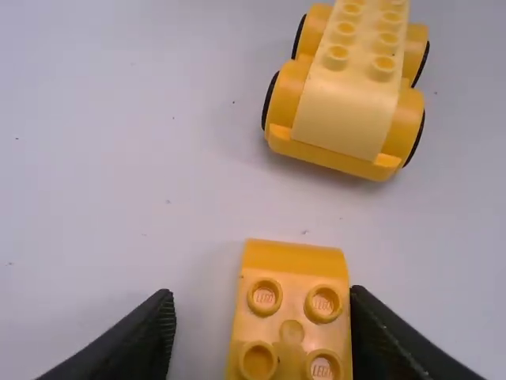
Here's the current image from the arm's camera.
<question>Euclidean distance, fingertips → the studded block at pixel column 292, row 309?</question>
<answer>approx. 13 millimetres</answer>
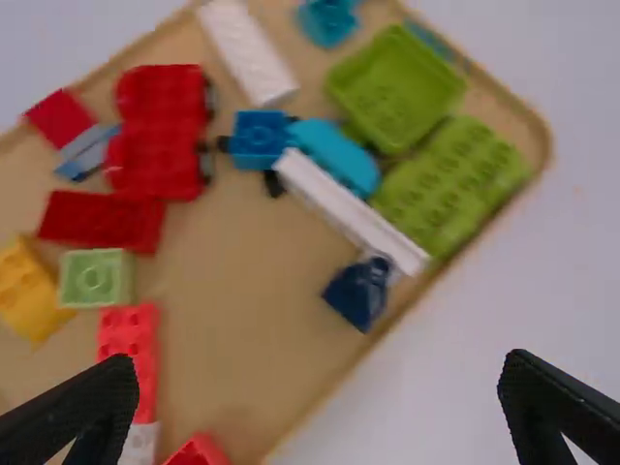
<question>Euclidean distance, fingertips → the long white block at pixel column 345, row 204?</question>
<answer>approx. 127 millimetres</answer>
